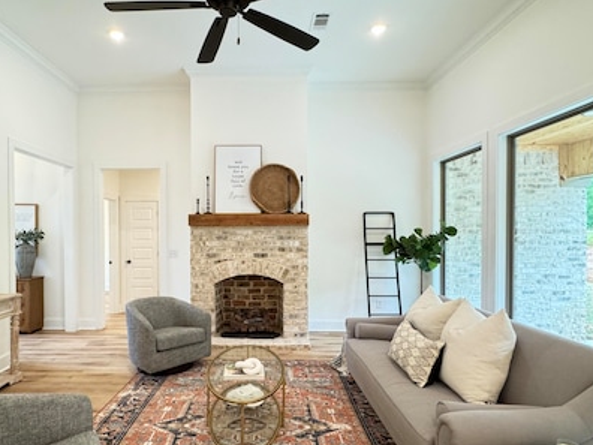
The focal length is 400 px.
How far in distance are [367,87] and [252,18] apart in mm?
3324

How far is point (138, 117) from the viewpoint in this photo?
525 centimetres

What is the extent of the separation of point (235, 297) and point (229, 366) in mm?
2456

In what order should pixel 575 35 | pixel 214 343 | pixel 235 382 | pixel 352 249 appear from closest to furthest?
pixel 235 382, pixel 575 35, pixel 214 343, pixel 352 249

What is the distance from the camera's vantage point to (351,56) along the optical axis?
4.61m

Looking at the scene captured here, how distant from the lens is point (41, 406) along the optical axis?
1700 millimetres

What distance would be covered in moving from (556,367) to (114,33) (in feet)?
14.1

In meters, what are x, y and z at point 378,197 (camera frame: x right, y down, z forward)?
(1.05, -0.33, 5.56)

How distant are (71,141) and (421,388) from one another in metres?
4.98

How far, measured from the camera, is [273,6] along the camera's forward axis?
3.48 meters

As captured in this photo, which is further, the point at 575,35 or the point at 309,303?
the point at 309,303

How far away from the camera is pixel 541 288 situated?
12.2 feet

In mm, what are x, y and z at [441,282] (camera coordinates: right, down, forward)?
(1818, 788, 5406)

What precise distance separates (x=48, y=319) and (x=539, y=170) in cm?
598

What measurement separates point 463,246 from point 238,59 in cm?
337

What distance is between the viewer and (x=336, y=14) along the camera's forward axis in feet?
12.1

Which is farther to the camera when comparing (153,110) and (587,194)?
(153,110)

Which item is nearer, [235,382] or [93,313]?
[235,382]

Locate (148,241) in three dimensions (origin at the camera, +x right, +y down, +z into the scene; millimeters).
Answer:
(-2555, 340, 6531)

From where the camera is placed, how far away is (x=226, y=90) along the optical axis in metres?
4.88

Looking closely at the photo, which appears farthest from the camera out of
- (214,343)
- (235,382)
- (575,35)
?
(214,343)

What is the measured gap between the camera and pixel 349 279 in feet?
18.0

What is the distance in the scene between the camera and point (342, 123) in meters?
5.51
